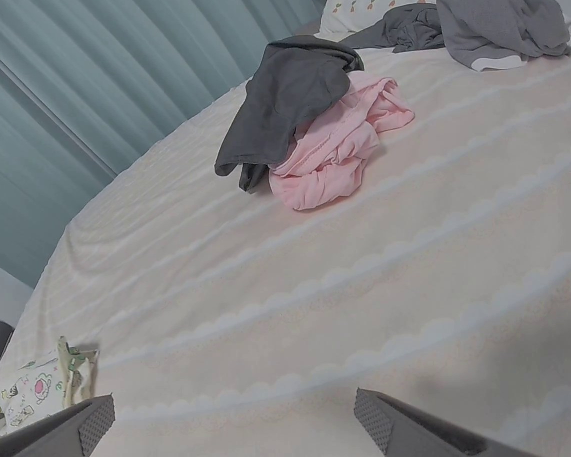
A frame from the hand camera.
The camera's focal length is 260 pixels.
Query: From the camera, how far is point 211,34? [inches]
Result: 44.9 in
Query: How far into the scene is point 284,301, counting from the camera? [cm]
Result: 23.4 cm
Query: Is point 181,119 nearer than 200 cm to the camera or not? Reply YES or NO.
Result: YES
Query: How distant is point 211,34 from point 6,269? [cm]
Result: 253.0 cm
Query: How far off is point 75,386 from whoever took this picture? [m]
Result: 0.244 m
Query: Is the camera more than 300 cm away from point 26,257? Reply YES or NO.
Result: NO
